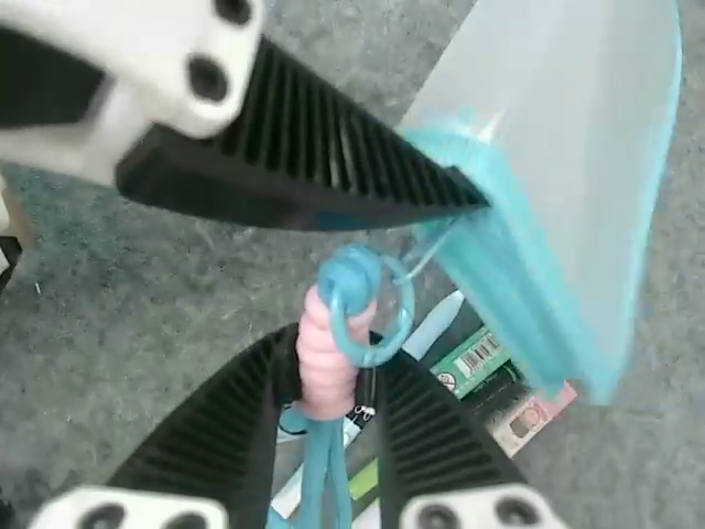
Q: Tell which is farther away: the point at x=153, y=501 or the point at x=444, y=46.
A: point at x=444, y=46
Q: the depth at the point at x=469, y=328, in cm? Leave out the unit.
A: 24.6
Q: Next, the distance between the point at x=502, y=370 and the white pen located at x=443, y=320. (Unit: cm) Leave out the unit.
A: 3.8
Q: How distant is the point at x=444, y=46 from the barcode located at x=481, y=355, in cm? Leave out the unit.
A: 14.9
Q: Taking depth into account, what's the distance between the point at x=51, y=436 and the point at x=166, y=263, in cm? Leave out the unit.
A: 8.8
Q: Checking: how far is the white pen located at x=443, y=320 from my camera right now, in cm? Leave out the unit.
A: 23.7
